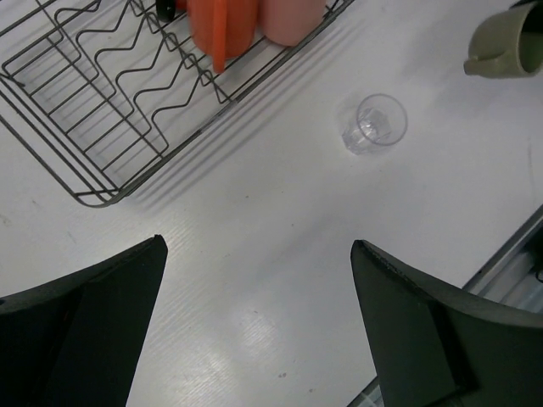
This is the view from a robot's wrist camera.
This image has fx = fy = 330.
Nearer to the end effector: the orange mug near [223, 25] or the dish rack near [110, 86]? the orange mug
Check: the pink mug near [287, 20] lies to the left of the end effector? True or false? false
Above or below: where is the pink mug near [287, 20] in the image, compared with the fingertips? above
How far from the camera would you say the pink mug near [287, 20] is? 388 millimetres
